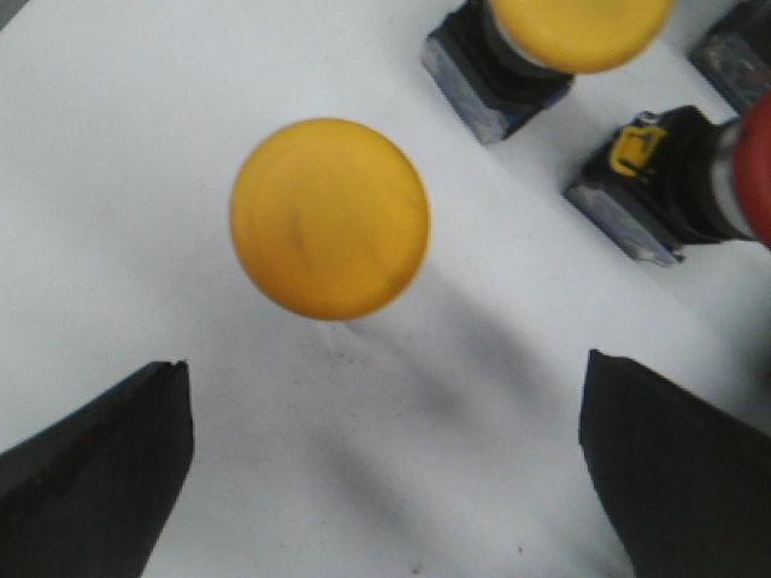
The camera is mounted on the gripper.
<question>Sliding the red button seen at (753, 145) away from the yellow button seen at (330, 204)? Push it left or right, as the camera sees it?</question>
<answer>Right</answer>
<question>If the red button seen at (753, 145) were pushed sideways toward the image's nearest edge, would it go left or right?</question>
<answer>Right</answer>
